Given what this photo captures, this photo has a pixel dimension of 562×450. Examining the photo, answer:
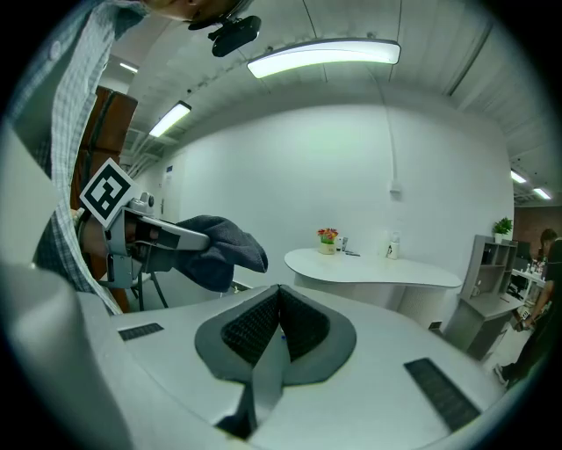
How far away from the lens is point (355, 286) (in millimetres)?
592

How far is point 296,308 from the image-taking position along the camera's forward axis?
0.085 meters

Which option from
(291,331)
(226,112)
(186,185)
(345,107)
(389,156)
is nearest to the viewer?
(291,331)

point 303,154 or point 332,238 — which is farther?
point 303,154

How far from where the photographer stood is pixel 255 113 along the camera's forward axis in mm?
1389

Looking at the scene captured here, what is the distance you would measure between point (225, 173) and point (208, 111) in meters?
1.295

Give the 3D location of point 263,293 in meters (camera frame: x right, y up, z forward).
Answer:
(-0.013, -0.054, 0.095)

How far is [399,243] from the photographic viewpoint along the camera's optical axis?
0.825 m

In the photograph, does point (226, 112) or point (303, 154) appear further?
point (226, 112)

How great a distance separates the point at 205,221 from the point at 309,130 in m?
1.382

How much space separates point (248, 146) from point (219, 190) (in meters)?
0.670

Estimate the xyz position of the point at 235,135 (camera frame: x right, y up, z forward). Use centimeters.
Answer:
(-59.5, 114.3, 151.4)

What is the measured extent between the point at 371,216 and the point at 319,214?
454mm

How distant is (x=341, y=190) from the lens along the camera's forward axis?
3.529 feet

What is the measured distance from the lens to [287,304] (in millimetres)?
94

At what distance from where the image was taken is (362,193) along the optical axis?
100.8 centimetres

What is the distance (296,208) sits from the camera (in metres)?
1.237

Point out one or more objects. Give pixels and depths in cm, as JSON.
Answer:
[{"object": "cloth", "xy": [220, 250], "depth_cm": 19.7}]
